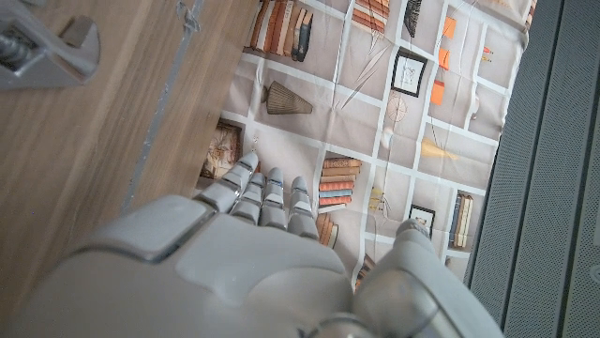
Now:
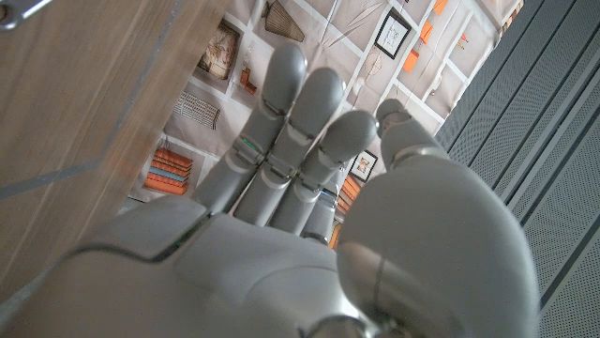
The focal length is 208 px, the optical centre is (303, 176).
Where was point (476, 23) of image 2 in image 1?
[495, 32]
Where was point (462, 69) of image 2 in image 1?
[498, 82]
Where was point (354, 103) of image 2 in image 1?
[388, 158]
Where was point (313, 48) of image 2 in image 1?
[325, 115]
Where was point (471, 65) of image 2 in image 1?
[505, 74]
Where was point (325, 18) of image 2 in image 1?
[331, 81]
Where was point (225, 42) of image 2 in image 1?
[227, 141]
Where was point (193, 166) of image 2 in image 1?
hidden
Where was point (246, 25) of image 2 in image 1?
[246, 117]
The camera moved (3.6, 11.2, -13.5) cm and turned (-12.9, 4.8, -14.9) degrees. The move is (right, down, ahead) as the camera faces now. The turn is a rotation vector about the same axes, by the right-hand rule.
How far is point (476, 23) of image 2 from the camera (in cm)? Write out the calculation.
In image 1: (495, 32)
Lens distortion: small, but non-square pixels can throw off triangulation
Depth by eye ≈ 76.8 cm
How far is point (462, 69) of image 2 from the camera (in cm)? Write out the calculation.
In image 1: (498, 82)
Lens distortion: small, but non-square pixels can throw off triangulation
Depth by eye ≈ 81.1 cm
